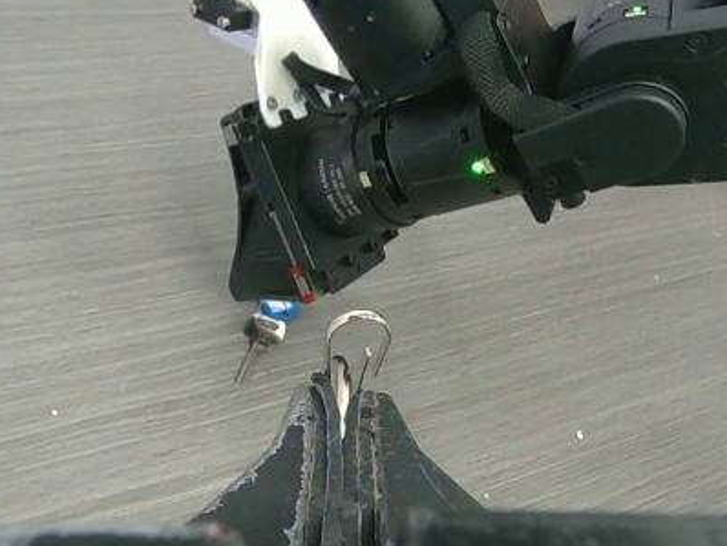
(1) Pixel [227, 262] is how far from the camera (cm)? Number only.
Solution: 46.3
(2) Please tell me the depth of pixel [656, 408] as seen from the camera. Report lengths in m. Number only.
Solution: 0.463
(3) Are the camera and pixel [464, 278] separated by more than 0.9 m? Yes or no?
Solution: No.
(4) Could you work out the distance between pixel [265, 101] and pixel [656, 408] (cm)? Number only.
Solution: 31.7
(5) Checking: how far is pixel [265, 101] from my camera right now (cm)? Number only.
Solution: 33.3
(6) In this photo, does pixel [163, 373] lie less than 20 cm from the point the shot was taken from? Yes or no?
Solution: No.
